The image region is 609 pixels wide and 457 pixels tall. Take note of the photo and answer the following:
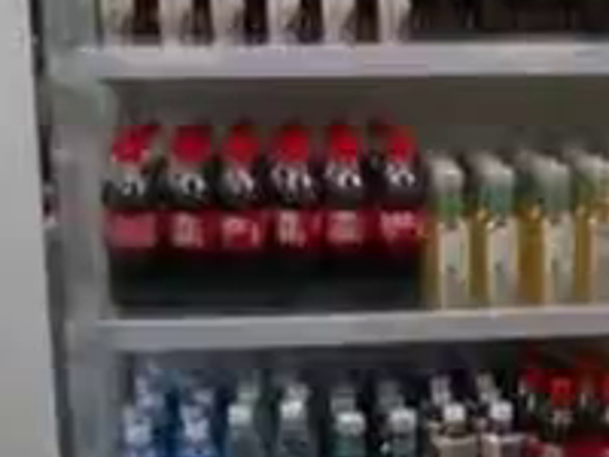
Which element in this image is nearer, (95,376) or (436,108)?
(95,376)

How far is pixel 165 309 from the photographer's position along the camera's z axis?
1.378 metres

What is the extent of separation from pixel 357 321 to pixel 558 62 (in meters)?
0.439

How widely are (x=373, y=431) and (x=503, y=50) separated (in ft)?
1.848

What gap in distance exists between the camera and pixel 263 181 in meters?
1.373

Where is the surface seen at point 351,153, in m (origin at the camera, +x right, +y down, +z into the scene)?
(0.068, -0.101, 1.386)

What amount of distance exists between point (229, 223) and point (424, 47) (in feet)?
1.143

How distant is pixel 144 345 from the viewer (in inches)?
53.86

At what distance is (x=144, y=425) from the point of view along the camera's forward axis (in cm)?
141.4

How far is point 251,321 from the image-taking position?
1343 millimetres

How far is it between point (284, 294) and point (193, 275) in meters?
0.127

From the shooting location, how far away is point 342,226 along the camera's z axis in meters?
1.359

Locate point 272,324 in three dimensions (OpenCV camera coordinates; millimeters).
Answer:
(-39, 128, 1344)

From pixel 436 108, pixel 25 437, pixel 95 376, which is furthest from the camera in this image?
pixel 25 437

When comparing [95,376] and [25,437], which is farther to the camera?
[25,437]

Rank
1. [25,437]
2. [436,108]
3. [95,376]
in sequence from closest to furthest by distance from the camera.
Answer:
[95,376] < [436,108] < [25,437]

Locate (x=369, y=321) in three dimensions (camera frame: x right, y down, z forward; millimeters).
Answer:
(91, 125, 1346)

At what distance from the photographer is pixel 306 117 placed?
64.98 inches

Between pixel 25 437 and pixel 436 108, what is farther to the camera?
pixel 25 437

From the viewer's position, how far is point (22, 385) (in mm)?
1975

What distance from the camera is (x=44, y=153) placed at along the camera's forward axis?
1.244 m

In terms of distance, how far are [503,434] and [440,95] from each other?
579 mm

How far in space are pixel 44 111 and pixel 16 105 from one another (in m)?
0.706
